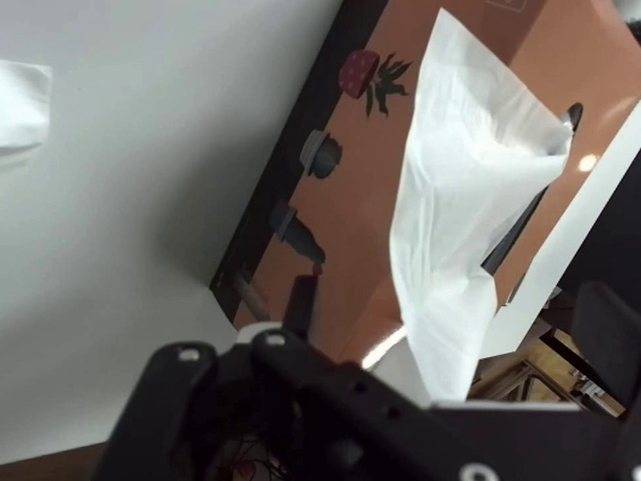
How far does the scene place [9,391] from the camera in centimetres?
29.2

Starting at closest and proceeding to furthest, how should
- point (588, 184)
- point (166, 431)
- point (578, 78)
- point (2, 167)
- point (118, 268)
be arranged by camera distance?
point (166, 431) < point (578, 78) < point (2, 167) < point (118, 268) < point (588, 184)

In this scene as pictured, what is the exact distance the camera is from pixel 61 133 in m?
0.232

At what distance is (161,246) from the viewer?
0.291 metres

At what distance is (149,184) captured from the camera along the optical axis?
0.877 feet

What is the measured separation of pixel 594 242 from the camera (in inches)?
29.00

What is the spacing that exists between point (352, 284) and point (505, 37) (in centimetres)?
12.6

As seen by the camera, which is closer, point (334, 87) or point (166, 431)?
point (166, 431)

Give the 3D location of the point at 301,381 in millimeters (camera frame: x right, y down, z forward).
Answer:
(-4, 27, 95)

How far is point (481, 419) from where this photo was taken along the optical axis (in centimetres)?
9.0

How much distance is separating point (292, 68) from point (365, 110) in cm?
5.8

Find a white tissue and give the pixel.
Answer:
(455, 187)

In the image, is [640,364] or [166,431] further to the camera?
[640,364]

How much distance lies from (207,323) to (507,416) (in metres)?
0.278

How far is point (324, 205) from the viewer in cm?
25.2

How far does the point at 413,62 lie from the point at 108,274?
19.9cm

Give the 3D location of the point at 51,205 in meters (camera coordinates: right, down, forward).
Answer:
(-0.129, -0.017, 0.247)

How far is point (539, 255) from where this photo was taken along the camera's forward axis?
565 millimetres
